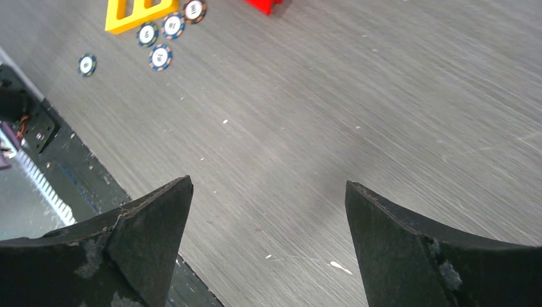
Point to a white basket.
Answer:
not in frame
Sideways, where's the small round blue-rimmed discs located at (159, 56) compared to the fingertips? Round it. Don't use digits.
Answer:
left seventeen centimetres
